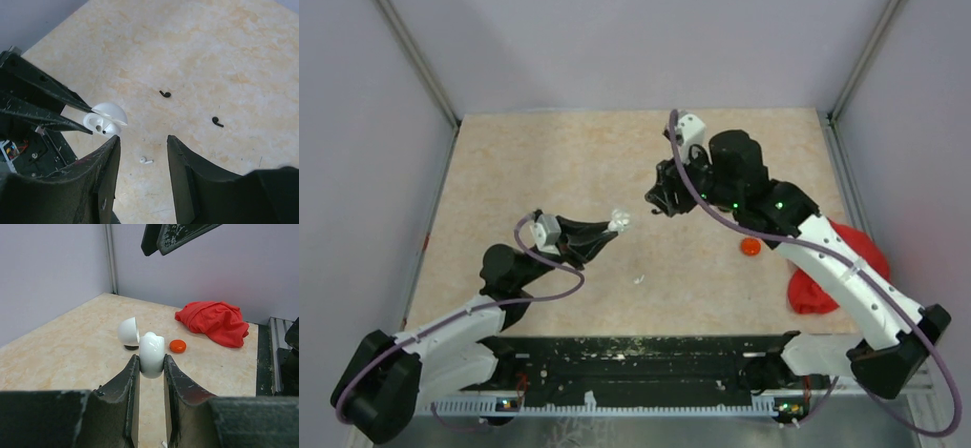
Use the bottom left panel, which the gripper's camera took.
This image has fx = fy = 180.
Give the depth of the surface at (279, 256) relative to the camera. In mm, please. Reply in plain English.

The surface at (279, 256) appears at a camera distance of 595 millimetres.

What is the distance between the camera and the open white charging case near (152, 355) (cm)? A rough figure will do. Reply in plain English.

Seen from the camera, the open white charging case near (152, 355) lies at a depth of 13 centimetres.

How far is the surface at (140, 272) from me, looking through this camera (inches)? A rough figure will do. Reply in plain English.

Looking through the camera, the surface at (140, 272) is about 34 inches away.

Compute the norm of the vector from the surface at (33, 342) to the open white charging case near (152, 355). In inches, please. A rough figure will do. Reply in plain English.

In the real scene, the surface at (33, 342) and the open white charging case near (152, 355) are separated by 23 inches, point to point.

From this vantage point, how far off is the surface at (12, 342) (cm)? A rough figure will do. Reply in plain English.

The distance from the camera to the surface at (12, 342) is 57 centimetres.

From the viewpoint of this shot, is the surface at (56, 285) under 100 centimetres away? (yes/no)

yes

